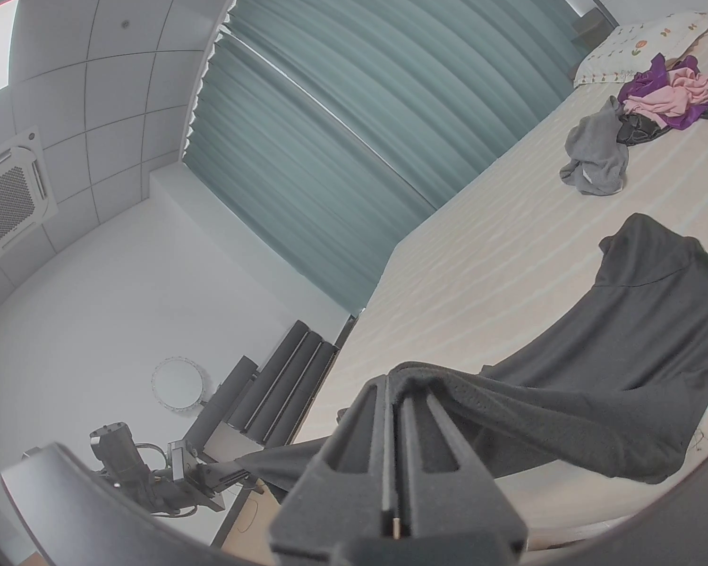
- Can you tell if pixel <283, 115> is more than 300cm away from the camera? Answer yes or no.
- no
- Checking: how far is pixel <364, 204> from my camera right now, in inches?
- 78in
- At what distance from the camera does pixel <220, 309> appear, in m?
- 2.46m
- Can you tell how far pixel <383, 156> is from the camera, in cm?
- 165cm
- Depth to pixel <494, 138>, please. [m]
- 1.26m
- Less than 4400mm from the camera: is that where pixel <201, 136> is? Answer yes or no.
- yes
